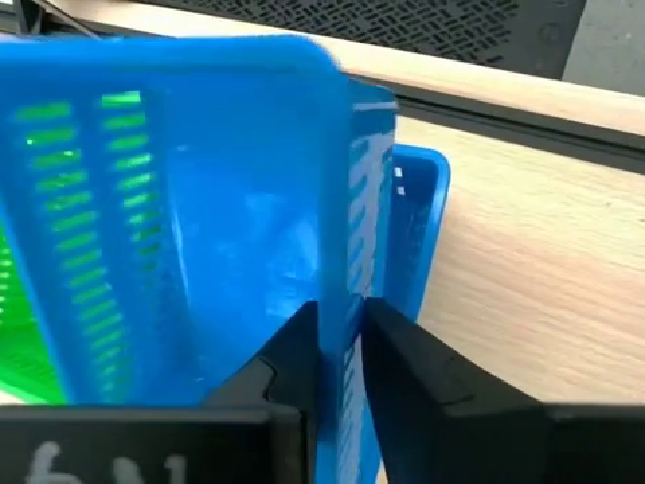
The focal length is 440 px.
**Depth of the spot at pixel (512, 395) from the viewer?
1: 0.036 metres 2: 0.108 metres 3: 0.021 metres 4: 0.063 metres**
4

**Depth of the spot at pixel (11, 258) from the viewer?
1: 0.112 metres 2: 0.506 metres 3: 0.238 metres**
3

**Depth of the spot at pixel (526, 121) from the viewer?
1: 0.224 metres 2: 0.098 metres 3: 0.065 metres 4: 0.148 metres**
1

**Depth of the spot at pixel (469, 162) from the viewer?
1: 0.222 metres 2: 0.135 metres**
1

**Depth of the spot at pixel (26, 332) from the viewer?
1: 0.249 metres 2: 0.130 metres**
1

**Depth of the spot at pixel (406, 416) from the viewer?
1: 0.142 metres 2: 0.276 metres 3: 0.073 metres**
3

**Say the depth of the spot at pixel (260, 448).
1: 0.018 metres 2: 0.062 metres 3: 0.034 metres**
3

**Using depth, how far is the spot at pixel (512, 395) from the spot at pixel (526, 121)?
1: 0.906 metres 2: 0.422 metres 3: 0.197 metres 4: 1.943 metres**
3

